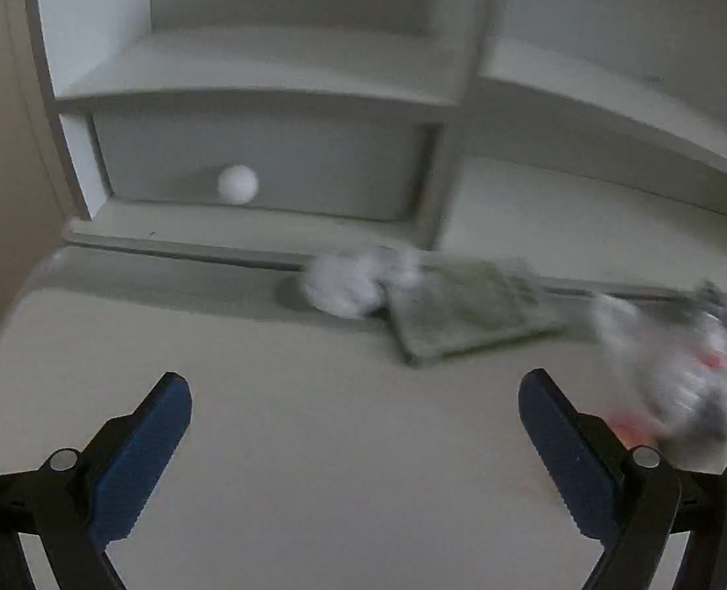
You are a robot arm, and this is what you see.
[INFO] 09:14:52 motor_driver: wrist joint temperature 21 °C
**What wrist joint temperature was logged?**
The logged wrist joint temperature was 21 °C.

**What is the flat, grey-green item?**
Probably a folded cloth

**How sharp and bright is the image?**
Dim and blurry

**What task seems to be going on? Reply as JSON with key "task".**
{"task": "probably tidying up a desk"}

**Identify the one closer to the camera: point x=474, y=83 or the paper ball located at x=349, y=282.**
point x=474, y=83

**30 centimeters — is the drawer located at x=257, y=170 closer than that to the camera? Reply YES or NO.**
YES

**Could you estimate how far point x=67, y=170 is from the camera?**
approximately 23.6 centimeters

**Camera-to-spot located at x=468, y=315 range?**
approximately 23.3 centimeters

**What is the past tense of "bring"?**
The past tense of "bring" is "brought".

